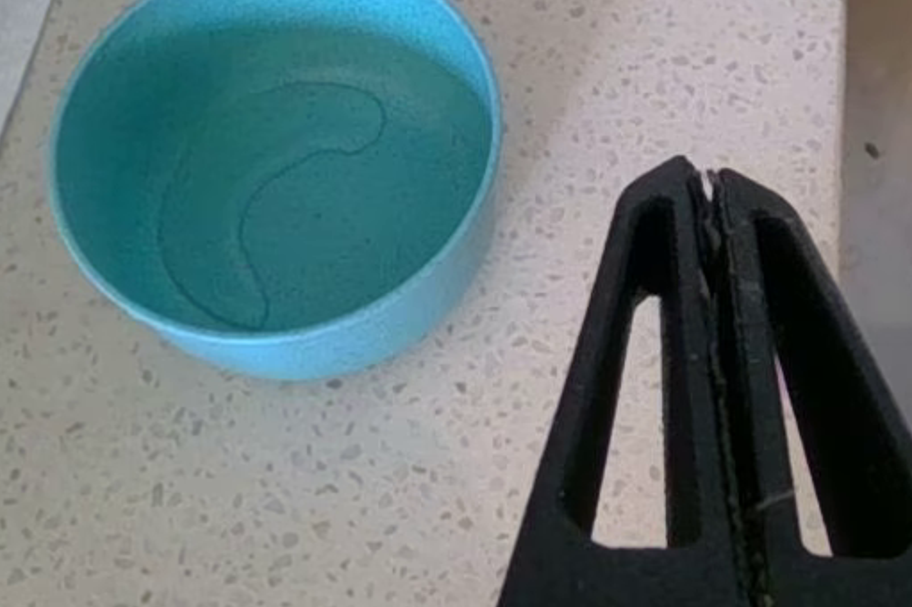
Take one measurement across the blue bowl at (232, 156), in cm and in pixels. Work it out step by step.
Actual size ≈ 11.5 cm
Opposite edges: (50, 139), (493, 181)
Size in the image = √((493 - 50)² + (181 - 139)²) = 445 px
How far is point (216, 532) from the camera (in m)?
0.302
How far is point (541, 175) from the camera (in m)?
0.348
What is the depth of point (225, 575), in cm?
29.8
